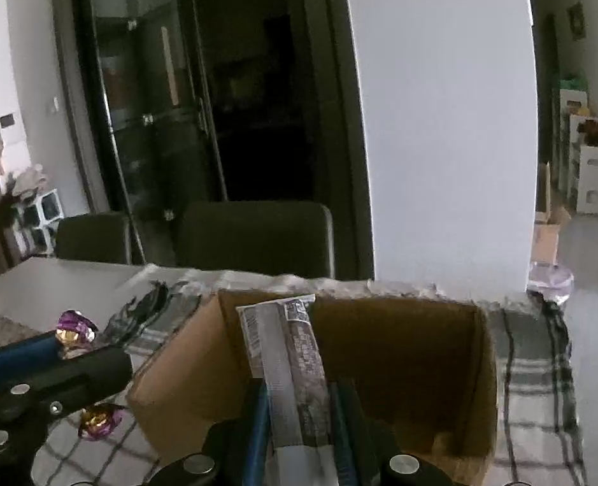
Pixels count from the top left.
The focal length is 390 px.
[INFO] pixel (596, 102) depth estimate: 262 centimetres
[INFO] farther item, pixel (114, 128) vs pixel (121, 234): pixel (114, 128)
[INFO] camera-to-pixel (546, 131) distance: 316 centimetres
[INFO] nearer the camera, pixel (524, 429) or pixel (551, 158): pixel (524, 429)
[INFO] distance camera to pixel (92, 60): 172 centimetres
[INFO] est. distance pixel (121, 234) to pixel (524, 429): 92 centimetres
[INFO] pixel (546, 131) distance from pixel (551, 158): 27 centimetres
